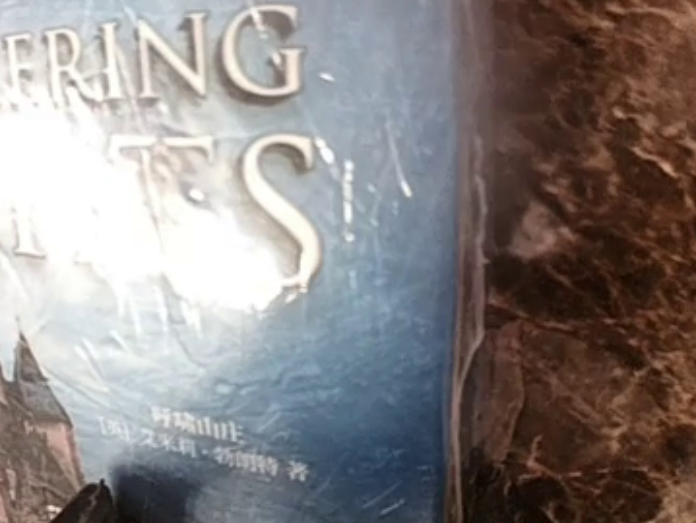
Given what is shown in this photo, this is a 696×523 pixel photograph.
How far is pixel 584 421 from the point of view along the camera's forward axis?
0.092 meters

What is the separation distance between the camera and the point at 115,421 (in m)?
0.091

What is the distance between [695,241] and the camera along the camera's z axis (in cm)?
7.9

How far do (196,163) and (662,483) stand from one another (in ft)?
0.269

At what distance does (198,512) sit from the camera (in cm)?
9.2

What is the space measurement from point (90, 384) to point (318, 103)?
0.054 m

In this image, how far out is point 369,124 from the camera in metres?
0.066

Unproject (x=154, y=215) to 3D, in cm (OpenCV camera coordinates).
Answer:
(-2.3, -0.5, 7.7)

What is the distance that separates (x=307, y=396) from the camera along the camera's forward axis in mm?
79

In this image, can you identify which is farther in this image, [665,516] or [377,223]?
[665,516]

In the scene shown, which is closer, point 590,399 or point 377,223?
point 377,223

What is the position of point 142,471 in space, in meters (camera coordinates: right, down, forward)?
(-0.030, 0.032, 0.093)

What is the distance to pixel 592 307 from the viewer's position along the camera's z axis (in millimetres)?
86

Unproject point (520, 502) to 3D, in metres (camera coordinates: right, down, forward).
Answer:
(0.025, 0.035, 0.090)

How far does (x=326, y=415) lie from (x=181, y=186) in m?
0.032

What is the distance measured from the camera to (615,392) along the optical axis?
0.293 ft

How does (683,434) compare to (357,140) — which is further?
(683,434)

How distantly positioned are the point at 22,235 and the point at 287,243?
0.041 m

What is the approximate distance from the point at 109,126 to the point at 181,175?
0.011m

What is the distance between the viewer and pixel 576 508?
3.84 inches

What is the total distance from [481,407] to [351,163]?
0.155ft
